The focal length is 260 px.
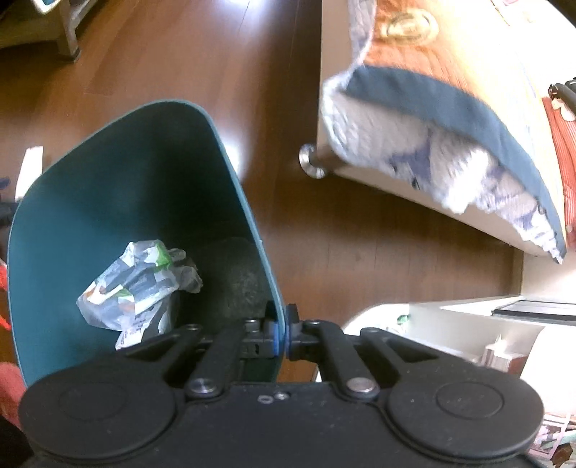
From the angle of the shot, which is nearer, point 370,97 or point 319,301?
point 370,97

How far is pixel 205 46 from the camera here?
1.465 ft

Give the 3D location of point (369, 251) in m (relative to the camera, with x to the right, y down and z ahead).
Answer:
(0.199, 0.013, 0.591)

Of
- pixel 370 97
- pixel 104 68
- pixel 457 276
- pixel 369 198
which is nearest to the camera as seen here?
pixel 370 97

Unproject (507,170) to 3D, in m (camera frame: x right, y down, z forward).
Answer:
(0.271, -0.091, 0.229)

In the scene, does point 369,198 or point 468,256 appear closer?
point 369,198

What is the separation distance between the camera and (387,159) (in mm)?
267

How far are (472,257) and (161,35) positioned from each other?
116.8 cm

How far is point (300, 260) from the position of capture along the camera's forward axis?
1.695 feet

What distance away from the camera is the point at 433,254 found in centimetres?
70.1

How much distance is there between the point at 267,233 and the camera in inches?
19.33

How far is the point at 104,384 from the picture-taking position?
0.048 m

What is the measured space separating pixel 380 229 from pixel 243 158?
35.2 centimetres

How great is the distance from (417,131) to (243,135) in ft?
1.117

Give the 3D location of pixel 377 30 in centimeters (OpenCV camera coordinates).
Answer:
(10.7, -24.3, 21.6)

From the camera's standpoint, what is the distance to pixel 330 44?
0.337 m

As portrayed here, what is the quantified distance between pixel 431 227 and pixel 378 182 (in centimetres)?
44.4

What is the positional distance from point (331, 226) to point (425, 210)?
341 mm

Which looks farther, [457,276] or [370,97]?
[457,276]

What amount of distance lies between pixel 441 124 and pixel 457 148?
0.120 feet

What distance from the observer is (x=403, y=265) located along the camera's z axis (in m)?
0.639

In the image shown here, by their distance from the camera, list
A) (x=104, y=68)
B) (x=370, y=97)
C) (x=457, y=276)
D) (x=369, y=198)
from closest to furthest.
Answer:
(x=370, y=97), (x=104, y=68), (x=369, y=198), (x=457, y=276)

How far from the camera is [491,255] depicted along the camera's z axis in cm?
91.5
